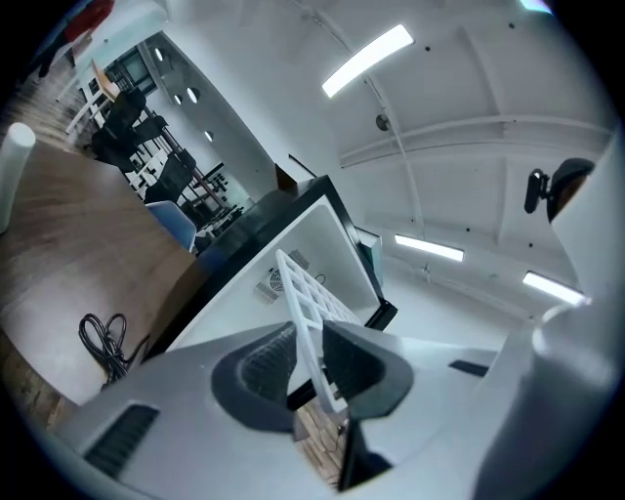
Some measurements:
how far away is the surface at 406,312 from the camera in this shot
2.78 m
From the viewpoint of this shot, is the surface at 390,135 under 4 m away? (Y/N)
Y
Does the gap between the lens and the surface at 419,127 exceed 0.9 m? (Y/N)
Y
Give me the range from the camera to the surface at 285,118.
2.12 m
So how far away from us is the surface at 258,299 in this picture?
0.43 m
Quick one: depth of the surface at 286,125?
2.18 m
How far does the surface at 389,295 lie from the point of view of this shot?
3.22 m
